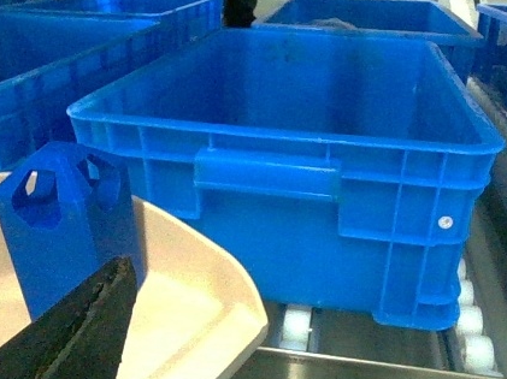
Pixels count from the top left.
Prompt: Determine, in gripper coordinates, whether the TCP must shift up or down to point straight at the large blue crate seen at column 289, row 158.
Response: Down.

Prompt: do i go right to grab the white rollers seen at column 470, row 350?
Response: Yes.

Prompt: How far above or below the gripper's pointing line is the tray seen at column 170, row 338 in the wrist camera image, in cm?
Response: Down by 12.2 centimeters.

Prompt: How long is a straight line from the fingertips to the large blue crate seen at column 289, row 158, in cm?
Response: Roughly 23.6 centimeters.

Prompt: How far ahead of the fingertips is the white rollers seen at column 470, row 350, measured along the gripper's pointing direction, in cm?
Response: Roughly 18.1 centimeters.

